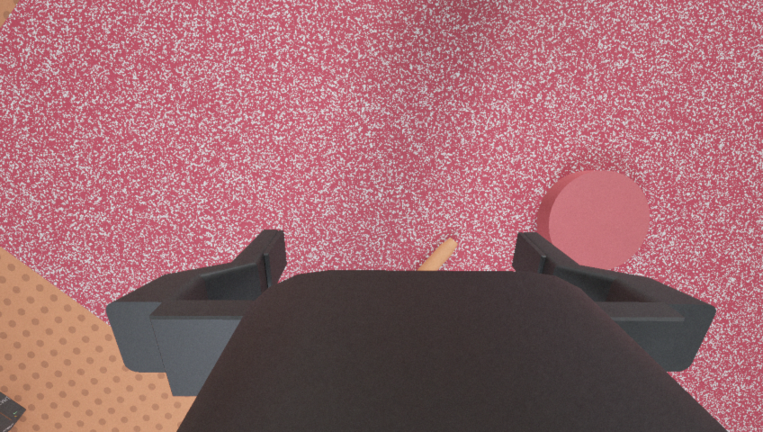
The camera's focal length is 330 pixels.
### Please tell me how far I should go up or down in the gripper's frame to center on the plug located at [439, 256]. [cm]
Looks like 4.0 centimetres down.

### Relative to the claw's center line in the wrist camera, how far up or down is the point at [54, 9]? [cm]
Looks like 9.3 centimetres up.

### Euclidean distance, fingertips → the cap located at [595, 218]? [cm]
About 13.7 centimetres.

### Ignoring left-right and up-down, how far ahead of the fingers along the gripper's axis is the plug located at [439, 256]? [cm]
6.8 centimetres ahead.

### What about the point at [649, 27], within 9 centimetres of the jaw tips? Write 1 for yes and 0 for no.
0

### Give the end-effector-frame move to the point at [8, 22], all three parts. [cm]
21.2 centimetres left, 8.7 centimetres up and 10.9 centimetres forward, gripper frame.

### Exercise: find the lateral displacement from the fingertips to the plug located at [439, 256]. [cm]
2.9 centimetres right, approximately.

